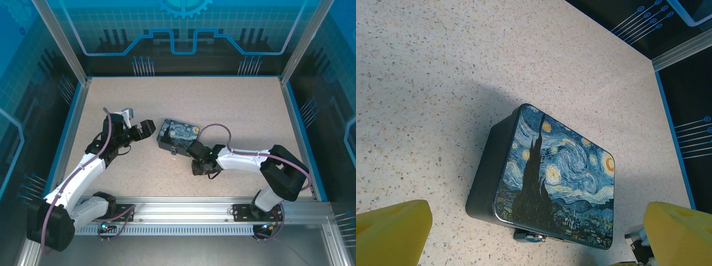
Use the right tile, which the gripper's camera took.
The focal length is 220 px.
Where is the padlock at pixel column 533, row 237 relative to my fingertips, in my own frame (centimeters)? -> left by 0.4 centimeters / down by 14.7 centimeters / forward by 9.8 centimeters
